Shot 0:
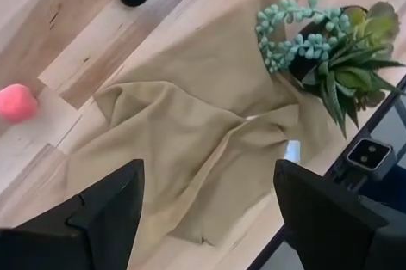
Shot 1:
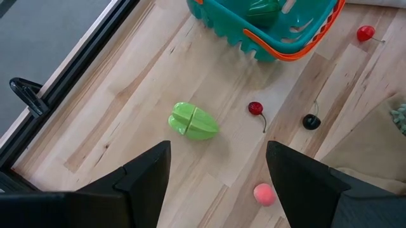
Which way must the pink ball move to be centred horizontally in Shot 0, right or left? right
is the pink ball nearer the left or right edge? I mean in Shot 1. right
